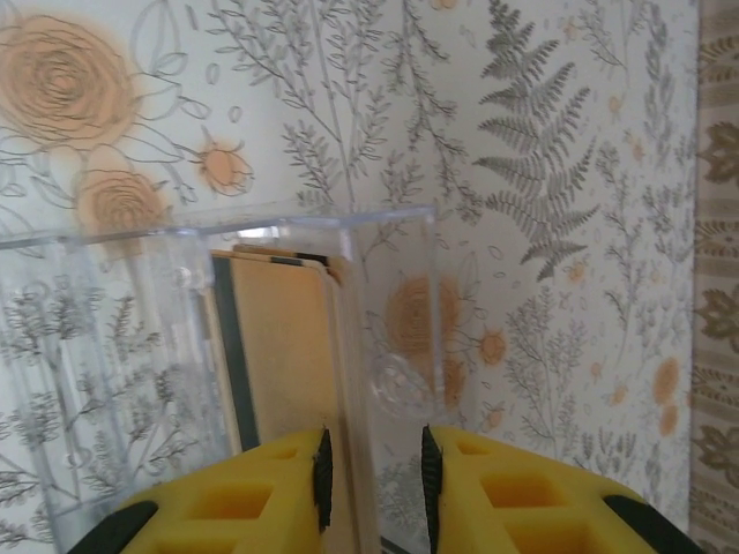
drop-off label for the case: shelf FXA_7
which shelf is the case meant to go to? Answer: shelf FXA_7
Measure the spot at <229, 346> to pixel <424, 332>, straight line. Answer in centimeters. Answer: 13.1 centimeters
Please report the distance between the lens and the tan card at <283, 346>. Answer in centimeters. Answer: Depth: 10.5 centimeters.
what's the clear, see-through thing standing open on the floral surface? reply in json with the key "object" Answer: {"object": "clear plastic case"}
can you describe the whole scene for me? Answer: an open transparent plastic case holds some tan, card-like pieces, one with a dark stripe along its side. it's on a white surface covered in grey plant drawings and peach-coloured flowers, with a brownish patterned border at the right. two yellow gripper fingers with black tips come in from the bottom.
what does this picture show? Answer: a yellow gripper is reaching toward an open clear plastic case with tan cards or thin inserts in it, on a surface printed with flowers and ferns.
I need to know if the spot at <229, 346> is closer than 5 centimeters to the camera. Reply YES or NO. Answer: NO
